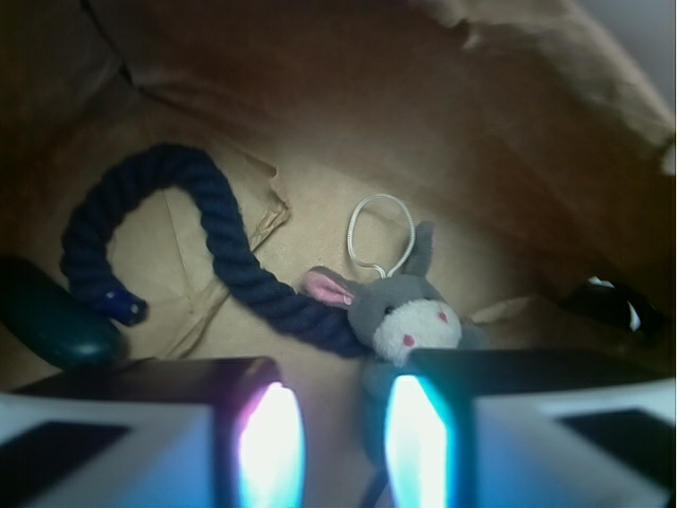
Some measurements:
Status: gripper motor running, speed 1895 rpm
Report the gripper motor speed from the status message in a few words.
1895 rpm
How far is the paper bag located at column 317, row 138 away from pixel column 182, row 209? Reply in plain English.
A straight line from the paper bag located at column 317, row 138 to pixel column 182, row 209 would be 7.2 centimetres long.
Give me the depth of the paper bag located at column 317, row 138. Reply in plain English.
In camera coordinates, the paper bag located at column 317, row 138 has a depth of 16.6 centimetres.
Straight-line distance, the gray animal located at column 410, row 320 to pixel column 620, row 269? Reply in plain English.
The distance from the gray animal located at column 410, row 320 to pixel column 620, row 269 is 7.2 centimetres.
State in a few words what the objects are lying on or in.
Crumpled brown paper
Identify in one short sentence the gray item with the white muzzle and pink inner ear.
It is a small plush donkey toy.
Can you tell how far pixel column 620, row 269 is from the camera? Reply in plain English.
The camera is separated from pixel column 620, row 269 by 10.9 centimetres.
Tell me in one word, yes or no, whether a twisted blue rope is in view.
Yes
